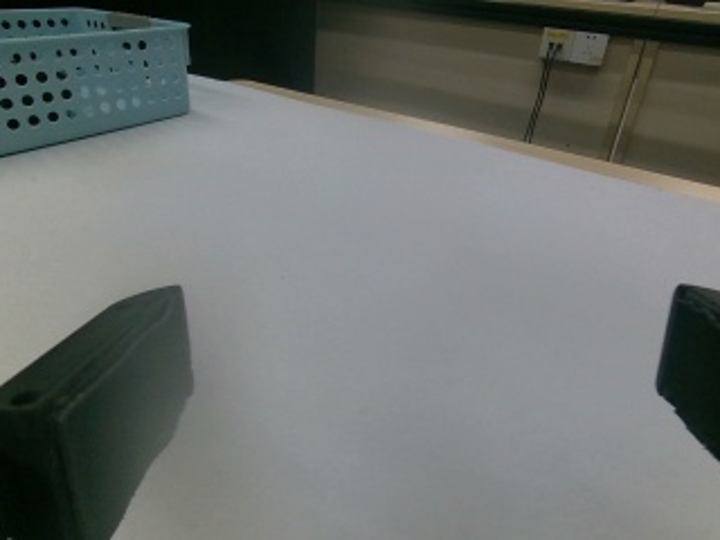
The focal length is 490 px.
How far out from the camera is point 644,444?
17.6cm

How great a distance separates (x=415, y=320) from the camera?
0.234 m

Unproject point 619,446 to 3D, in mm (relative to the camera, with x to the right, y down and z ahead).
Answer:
(96, 65, 176)

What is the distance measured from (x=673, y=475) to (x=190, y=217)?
0.286m

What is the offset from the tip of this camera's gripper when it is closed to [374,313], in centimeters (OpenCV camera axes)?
(-0.6, 1.3, 12.6)

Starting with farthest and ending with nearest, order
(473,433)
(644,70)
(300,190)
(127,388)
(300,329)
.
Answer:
(644,70) > (300,190) > (300,329) > (473,433) > (127,388)

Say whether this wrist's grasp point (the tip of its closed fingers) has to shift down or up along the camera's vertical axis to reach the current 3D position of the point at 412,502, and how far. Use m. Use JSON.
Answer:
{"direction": "down", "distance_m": 0.067}

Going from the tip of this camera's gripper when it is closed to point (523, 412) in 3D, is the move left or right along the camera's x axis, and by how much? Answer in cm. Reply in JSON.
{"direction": "right", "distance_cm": 5.1}

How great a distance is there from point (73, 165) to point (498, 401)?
35.7cm

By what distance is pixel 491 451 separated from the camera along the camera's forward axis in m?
0.174

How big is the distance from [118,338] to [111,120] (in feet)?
1.438

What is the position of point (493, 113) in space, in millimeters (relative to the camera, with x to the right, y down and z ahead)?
(419, -488, 1504)

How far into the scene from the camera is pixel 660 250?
29.9cm

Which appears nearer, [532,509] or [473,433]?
[532,509]

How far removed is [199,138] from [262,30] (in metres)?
0.948

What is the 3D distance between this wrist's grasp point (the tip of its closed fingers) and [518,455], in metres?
0.094

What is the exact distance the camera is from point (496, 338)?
22.5 centimetres

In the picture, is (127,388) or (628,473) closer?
(127,388)

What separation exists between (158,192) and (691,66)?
1.383 m

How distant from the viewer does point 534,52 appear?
1359 mm

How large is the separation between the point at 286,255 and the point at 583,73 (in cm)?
134.8

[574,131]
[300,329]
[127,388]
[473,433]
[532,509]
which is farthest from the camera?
[574,131]

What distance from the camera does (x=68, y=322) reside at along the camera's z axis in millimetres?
226

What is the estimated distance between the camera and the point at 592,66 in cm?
130.5

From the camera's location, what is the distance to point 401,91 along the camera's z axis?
1.623 m

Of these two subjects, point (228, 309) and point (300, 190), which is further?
point (300, 190)

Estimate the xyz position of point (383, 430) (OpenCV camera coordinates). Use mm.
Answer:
(9, 60, 180)
